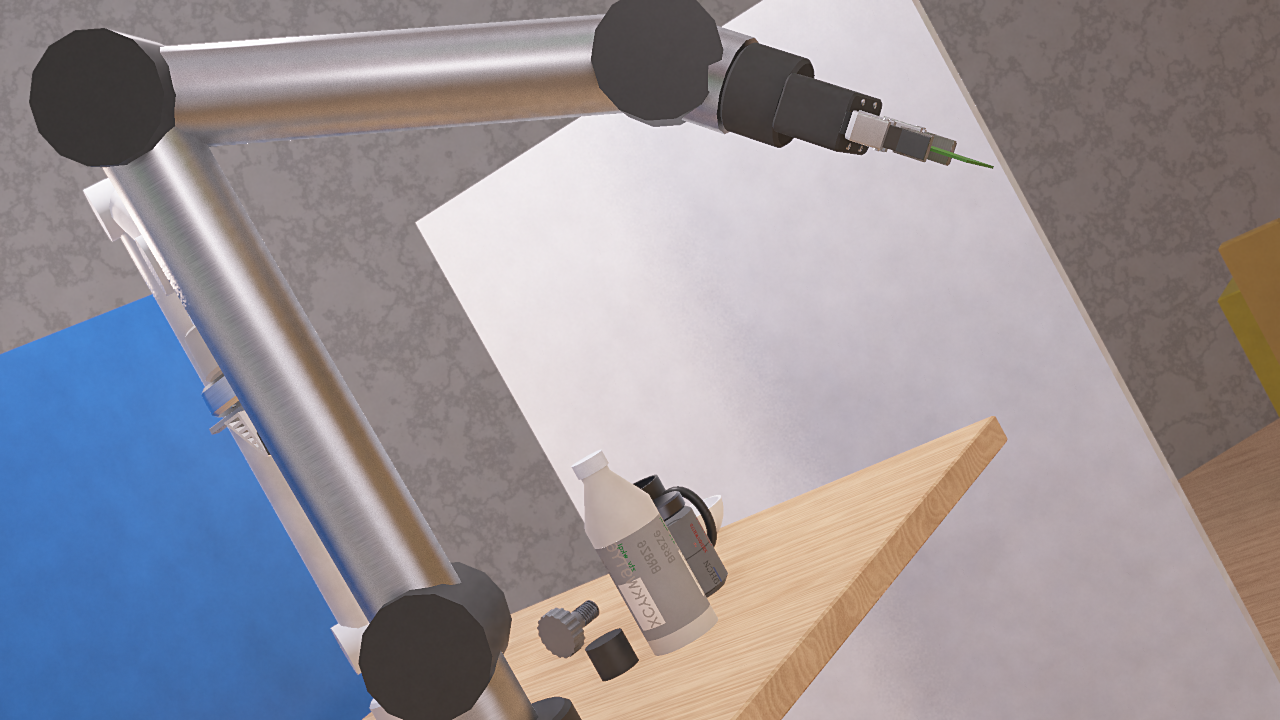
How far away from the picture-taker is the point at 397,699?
1.22m

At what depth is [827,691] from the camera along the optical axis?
2213 mm

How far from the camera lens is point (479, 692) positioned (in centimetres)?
121.3

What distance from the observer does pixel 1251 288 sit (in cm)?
295.7

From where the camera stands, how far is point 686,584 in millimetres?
1401

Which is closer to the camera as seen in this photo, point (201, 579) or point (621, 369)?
point (201, 579)

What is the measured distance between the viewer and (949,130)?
6.171 feet

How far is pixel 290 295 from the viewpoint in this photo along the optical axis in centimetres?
124.2

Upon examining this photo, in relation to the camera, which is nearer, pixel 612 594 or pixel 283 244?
pixel 612 594

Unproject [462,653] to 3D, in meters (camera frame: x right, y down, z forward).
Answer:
(-0.131, 0.217, 1.211)

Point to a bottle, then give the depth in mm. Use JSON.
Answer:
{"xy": [642, 558], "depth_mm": 1389}

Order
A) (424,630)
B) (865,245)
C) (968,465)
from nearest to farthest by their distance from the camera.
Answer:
(424,630) < (968,465) < (865,245)

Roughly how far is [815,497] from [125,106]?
32.52 inches

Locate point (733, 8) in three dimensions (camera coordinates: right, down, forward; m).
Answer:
(0.237, -0.891, 4.160)

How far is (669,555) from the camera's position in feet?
4.59

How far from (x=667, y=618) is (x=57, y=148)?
615 mm

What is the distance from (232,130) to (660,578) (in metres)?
0.51

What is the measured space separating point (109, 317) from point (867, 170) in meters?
0.91
